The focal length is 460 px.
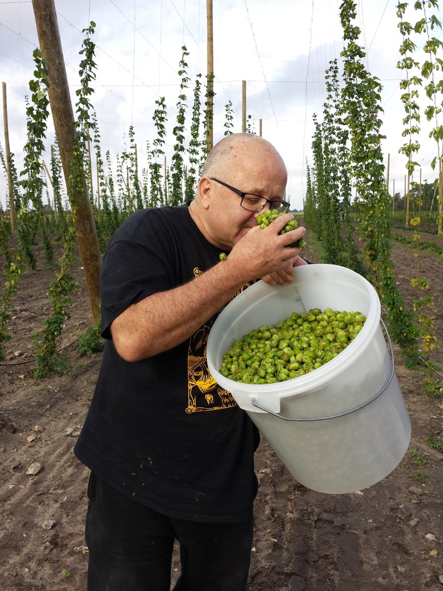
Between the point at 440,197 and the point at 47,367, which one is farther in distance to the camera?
the point at 47,367

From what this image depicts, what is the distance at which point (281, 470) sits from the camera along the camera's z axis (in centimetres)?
364

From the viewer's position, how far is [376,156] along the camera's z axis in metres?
5.43

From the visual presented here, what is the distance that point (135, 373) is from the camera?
5.35ft

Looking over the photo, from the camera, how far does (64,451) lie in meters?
4.01

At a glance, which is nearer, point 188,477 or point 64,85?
point 188,477

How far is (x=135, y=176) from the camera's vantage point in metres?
14.5

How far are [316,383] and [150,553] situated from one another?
101 centimetres

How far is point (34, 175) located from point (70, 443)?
2525 millimetres

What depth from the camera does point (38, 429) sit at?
438cm

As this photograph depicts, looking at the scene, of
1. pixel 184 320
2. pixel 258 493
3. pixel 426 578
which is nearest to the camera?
pixel 184 320

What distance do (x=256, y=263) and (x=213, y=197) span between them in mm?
401

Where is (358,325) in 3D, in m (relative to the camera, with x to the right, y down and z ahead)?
(0.49, 0.11, 1.62)

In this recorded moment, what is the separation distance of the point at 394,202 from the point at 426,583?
33812 mm

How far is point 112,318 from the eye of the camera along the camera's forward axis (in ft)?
4.65

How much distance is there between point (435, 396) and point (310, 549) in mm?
2541

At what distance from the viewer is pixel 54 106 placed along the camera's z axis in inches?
187

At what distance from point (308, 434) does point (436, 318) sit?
6422 millimetres

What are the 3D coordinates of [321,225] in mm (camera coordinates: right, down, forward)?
(3335, -2314, 15188)

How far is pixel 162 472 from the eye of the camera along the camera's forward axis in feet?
5.46

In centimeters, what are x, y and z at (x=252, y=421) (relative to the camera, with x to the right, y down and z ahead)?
(12, 47, 169)

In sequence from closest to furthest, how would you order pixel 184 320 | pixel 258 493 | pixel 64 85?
pixel 184 320, pixel 258 493, pixel 64 85
